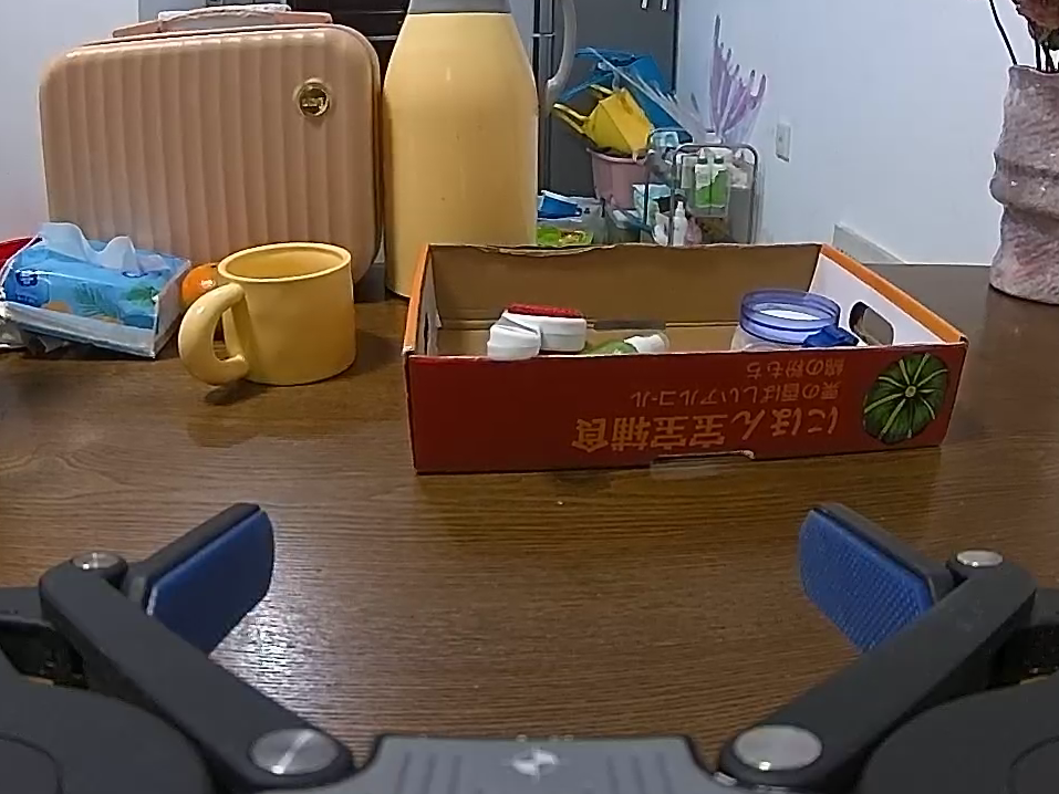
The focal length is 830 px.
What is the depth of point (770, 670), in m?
0.299
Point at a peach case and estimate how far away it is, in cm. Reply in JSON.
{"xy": [209, 140], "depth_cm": 64.6}
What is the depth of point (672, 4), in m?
3.128
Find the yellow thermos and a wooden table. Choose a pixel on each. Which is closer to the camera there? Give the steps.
Yellow thermos: at (464, 118), depth ~ 67.4 cm
Wooden table: at (543, 588), depth ~ 35.1 cm
Depths: 35.1 < 67.4
Answer: wooden table
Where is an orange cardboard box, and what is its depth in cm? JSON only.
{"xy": [687, 406], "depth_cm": 43.9}
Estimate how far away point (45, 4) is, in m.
2.441
